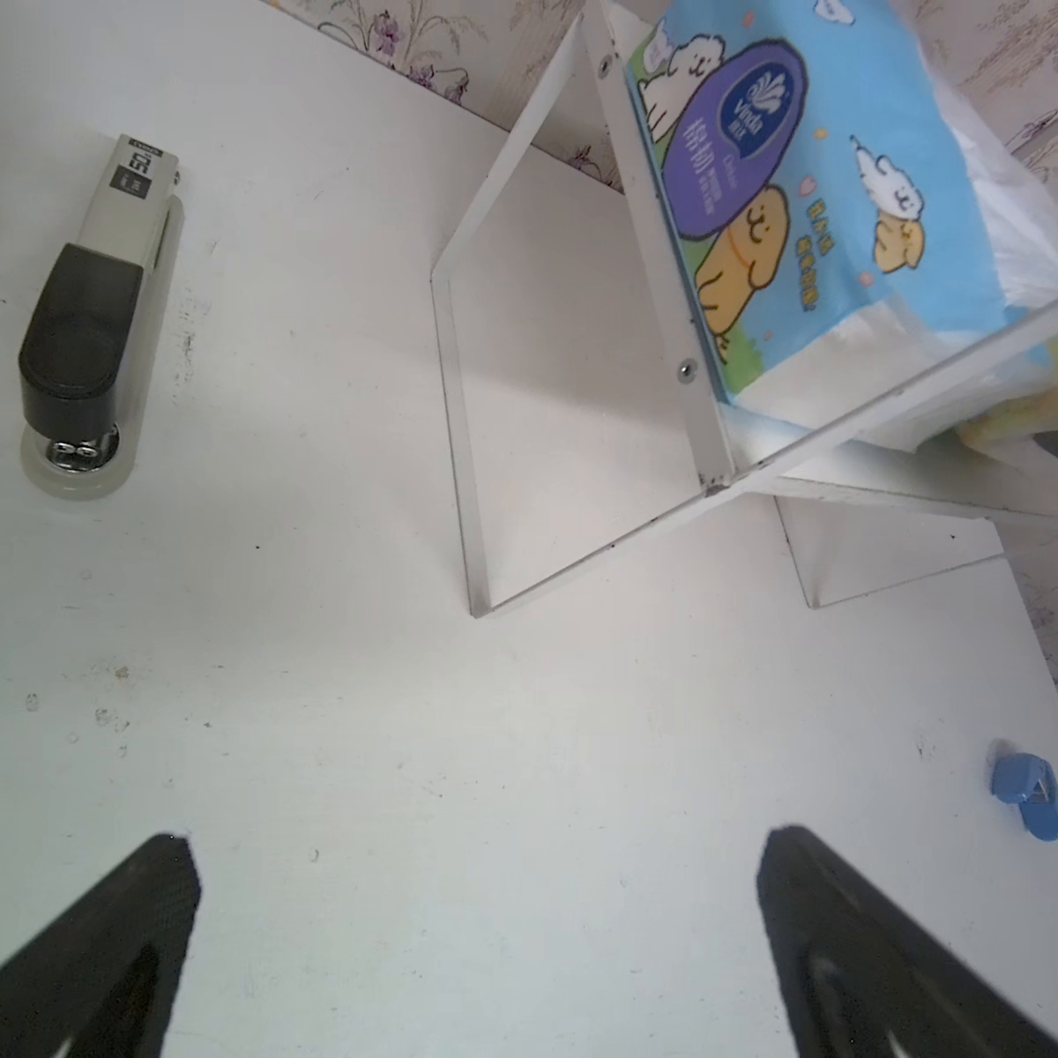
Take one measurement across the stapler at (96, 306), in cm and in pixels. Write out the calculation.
Actual span: about 15.0 cm
Endpoints: (59, 495), (131, 138)
Span in pixels = sqrt((131 - 59)^2 + (495 - 138)^2) = 364 px
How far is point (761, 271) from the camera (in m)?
0.160
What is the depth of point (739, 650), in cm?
38.7
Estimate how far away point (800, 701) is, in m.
0.398
